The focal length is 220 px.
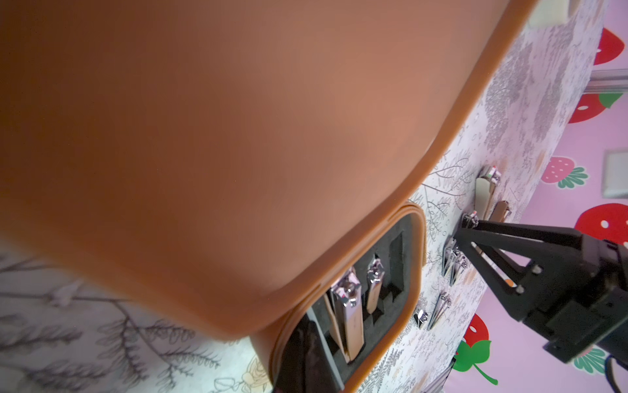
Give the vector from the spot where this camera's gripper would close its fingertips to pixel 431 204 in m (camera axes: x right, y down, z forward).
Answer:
(0.094, -0.049, 0.070)

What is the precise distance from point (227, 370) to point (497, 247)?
0.758 feet

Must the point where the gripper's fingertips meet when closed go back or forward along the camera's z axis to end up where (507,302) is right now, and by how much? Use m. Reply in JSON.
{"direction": "forward", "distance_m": 0.087}

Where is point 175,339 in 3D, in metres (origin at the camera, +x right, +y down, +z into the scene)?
(-0.043, 0.042, 0.072)

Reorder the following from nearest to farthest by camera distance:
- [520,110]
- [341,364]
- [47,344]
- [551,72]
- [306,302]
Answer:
[47,344] → [306,302] → [341,364] → [520,110] → [551,72]

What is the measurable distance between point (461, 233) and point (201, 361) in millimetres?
232

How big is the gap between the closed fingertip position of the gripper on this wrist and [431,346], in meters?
0.328

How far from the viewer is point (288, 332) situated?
7.8cm

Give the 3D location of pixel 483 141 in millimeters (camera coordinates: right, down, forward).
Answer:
(154, -50, 190)

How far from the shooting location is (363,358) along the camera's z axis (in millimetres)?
134

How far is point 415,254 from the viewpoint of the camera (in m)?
0.140

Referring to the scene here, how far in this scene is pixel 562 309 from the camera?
0.502 ft

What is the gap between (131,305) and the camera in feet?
0.200

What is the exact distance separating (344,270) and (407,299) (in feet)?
0.279

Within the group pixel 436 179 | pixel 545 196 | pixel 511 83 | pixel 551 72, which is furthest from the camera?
pixel 545 196

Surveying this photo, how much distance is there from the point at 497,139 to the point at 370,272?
20.1cm

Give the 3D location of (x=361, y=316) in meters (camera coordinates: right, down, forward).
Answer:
(0.029, 0.056, 0.116)

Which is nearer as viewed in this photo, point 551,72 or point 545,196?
point 551,72

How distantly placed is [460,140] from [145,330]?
0.204 metres

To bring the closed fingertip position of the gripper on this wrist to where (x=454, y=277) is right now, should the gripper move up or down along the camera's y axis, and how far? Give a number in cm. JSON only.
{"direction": "down", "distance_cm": 3.6}

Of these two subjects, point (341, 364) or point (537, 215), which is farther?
point (537, 215)

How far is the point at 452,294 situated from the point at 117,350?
1.175 ft

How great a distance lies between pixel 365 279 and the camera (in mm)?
114

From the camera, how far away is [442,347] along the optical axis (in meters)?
0.376

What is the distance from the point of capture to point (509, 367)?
0.510 m

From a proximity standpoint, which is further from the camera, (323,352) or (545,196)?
(545,196)

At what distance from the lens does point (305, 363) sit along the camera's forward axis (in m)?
0.070
